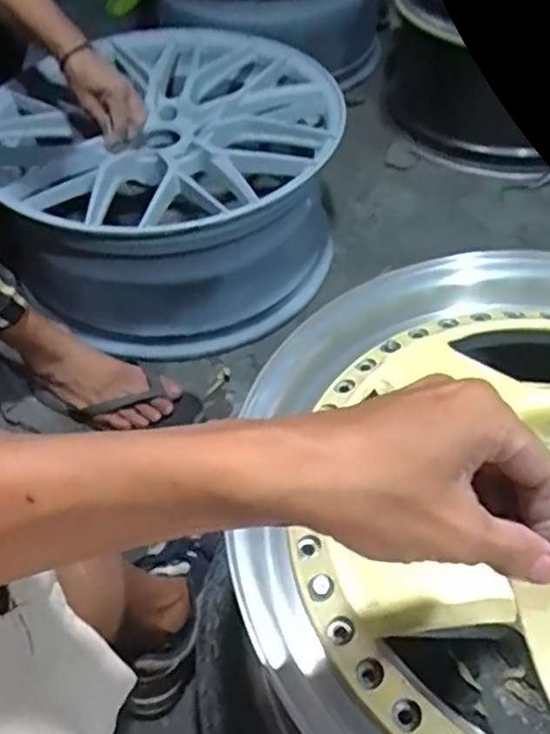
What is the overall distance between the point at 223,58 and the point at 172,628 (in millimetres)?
877

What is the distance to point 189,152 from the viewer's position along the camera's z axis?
0.948m

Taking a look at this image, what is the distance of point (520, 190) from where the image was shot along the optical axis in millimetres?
1219

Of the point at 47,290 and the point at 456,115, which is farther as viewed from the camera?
the point at 456,115

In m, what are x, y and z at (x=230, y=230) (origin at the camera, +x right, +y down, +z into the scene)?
(-0.059, -0.179, 0.864)

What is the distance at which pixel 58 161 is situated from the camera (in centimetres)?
91.8

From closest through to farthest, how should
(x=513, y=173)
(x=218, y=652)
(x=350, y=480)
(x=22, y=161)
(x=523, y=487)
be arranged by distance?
(x=350, y=480) → (x=523, y=487) → (x=218, y=652) → (x=22, y=161) → (x=513, y=173)

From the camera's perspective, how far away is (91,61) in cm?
86.3

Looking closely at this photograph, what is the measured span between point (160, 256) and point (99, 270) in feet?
0.339

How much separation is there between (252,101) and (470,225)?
17.55 inches

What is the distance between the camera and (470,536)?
24.6cm

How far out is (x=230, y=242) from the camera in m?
0.878

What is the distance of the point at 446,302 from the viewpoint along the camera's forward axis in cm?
58.2

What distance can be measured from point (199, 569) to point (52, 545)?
467 millimetres

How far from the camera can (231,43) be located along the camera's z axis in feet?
3.626

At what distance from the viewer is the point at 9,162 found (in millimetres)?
975

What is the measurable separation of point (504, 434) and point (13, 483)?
183mm

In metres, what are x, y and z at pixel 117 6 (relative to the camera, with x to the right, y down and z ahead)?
(-0.424, -0.967, 1.751)

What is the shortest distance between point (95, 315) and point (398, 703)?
767mm

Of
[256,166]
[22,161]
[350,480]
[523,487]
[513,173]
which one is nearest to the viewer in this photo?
[350,480]

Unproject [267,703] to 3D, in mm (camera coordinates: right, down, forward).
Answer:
(-6, 274, 523)

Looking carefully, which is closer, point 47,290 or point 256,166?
point 256,166

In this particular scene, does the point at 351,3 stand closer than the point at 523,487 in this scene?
No
